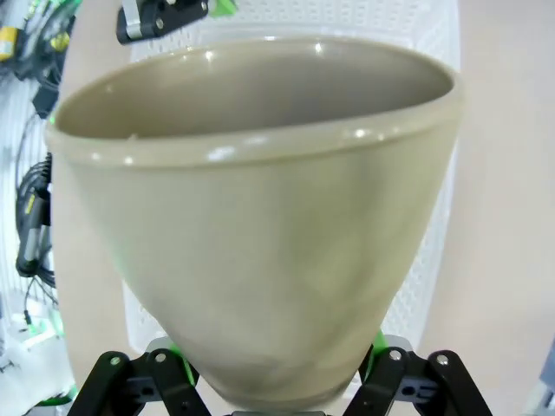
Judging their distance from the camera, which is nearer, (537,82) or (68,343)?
(537,82)

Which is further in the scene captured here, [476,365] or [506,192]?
[476,365]

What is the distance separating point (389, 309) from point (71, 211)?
34.2 centimetres

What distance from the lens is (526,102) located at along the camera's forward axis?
0.214 meters

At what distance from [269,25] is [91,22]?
0.221 metres

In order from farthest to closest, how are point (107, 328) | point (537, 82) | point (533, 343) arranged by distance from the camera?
1. point (107, 328)
2. point (533, 343)
3. point (537, 82)

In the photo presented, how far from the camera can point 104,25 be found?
0.269m

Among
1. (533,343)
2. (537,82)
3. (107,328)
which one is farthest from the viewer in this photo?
(107,328)

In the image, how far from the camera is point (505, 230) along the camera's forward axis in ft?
0.762

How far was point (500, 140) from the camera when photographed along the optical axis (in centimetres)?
22.4

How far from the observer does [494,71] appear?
0.709 ft

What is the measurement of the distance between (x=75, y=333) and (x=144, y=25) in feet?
1.192

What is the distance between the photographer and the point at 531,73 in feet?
0.683

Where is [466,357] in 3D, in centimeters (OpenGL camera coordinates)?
(18.3, -13.5, -25.0)

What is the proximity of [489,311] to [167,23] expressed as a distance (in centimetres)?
33.4

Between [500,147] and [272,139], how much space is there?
0.273 m

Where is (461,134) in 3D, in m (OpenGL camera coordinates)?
(0.154, 0.072, -0.230)

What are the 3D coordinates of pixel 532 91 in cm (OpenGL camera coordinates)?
(23.9, 12.1, -21.1)

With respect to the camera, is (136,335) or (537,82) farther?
(136,335)

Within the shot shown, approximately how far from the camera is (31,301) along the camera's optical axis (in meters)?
0.498

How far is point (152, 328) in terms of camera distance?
0.298 m

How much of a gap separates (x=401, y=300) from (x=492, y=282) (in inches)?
3.62

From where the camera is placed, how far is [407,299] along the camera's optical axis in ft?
0.833
